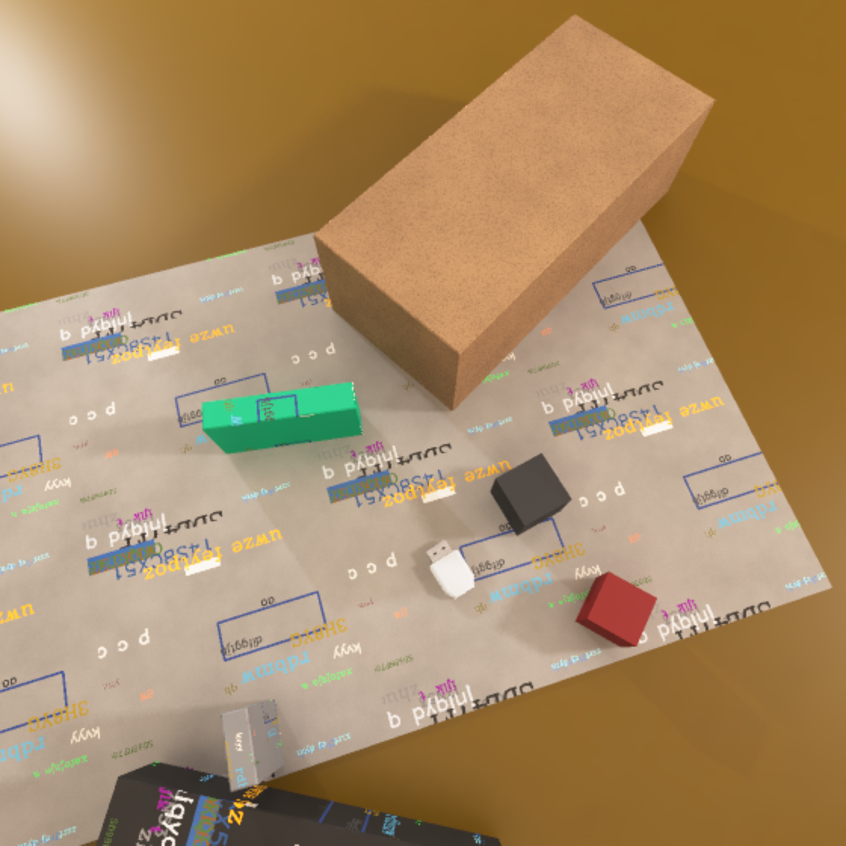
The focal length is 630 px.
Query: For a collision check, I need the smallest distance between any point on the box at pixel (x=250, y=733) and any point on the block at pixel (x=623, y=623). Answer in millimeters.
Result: about 181 mm
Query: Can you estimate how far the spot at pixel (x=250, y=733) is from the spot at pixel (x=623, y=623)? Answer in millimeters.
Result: about 202 mm
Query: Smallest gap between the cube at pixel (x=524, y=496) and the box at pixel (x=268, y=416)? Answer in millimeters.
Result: about 91 mm
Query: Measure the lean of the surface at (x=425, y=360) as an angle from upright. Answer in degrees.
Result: about 0 degrees
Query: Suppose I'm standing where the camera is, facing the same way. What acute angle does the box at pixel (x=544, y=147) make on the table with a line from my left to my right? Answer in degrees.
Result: about 47 degrees
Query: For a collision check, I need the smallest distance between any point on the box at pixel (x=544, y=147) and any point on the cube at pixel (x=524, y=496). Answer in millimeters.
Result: about 59 mm
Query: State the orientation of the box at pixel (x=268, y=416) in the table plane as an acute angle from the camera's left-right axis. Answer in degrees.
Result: about 9 degrees
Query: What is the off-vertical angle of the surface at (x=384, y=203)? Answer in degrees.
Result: about 90 degrees
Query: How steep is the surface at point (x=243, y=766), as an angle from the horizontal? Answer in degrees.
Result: about 0 degrees
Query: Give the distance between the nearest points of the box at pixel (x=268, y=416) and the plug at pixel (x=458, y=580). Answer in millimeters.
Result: about 87 mm
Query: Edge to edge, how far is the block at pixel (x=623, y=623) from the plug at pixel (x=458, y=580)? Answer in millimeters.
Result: about 63 mm
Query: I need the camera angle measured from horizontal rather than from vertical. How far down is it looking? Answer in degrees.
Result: about 70 degrees
